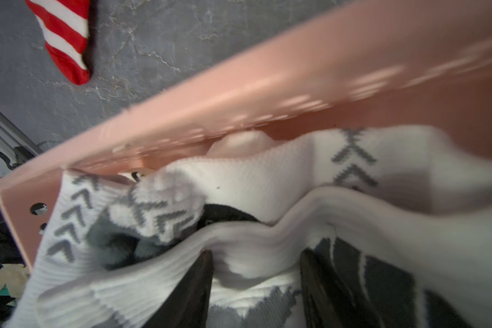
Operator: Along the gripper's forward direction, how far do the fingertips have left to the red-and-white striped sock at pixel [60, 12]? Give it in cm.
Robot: 13.2 centimeters
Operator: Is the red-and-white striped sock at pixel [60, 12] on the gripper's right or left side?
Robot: Left
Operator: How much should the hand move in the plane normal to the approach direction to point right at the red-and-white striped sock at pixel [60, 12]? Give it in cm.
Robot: 16.9 centimeters left, 12.0 centimeters up
